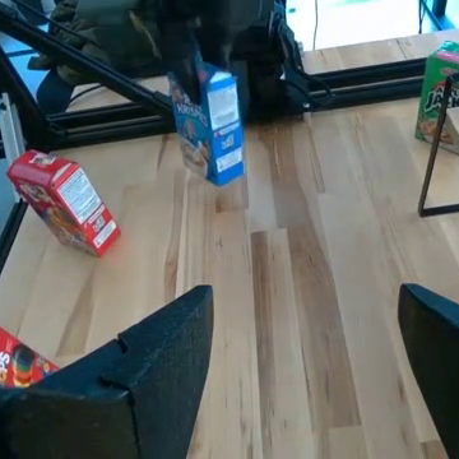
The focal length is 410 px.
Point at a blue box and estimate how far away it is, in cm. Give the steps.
Location: (208, 121)
Edges: (199, 64), (218, 185)
Size in pixels = sqrt((218 - 199)^2 + (185 - 64)^2) = 122 px
True size ≈ 13.5 cm
Depth = focal length * true size / size in pixels = 410 * 13.5 / 122 = 45.4 cm
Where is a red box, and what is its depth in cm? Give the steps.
Location: (52, 185)
Edges: (25, 152), (106, 247)
Size in pixels = sqrt((106 - 25)^2 + (247 - 152)^2) = 125 px
True size ≈ 13.8 cm
Depth = focal length * true size / size in pixels = 410 * 13.8 / 125 = 45.3 cm
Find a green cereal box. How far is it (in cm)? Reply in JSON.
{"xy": [458, 58], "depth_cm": 47.0}
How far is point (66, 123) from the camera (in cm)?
67.6
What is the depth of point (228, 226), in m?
0.52
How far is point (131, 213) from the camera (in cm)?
55.2
